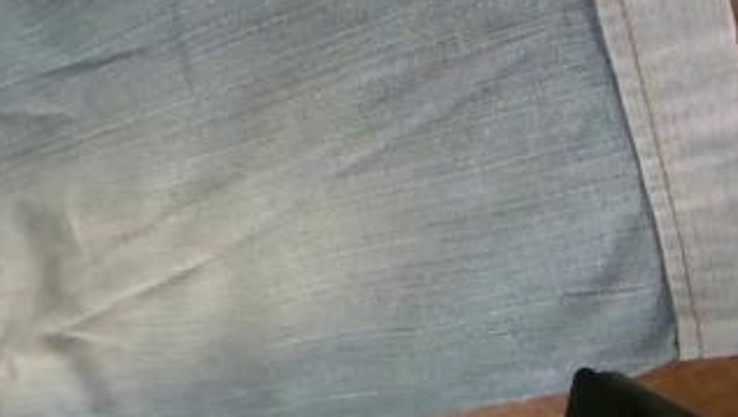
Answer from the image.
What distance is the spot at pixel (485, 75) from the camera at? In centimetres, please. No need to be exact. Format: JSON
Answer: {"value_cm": 25}
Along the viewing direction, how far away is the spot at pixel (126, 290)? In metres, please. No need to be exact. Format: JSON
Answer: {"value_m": 0.30}
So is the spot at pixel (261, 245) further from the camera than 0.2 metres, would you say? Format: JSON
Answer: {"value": true}
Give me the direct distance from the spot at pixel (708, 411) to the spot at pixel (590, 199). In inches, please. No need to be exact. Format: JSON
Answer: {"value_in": 4}
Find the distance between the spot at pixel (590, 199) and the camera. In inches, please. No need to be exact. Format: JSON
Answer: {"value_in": 11}
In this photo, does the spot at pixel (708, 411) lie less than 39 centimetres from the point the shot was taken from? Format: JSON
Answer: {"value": true}
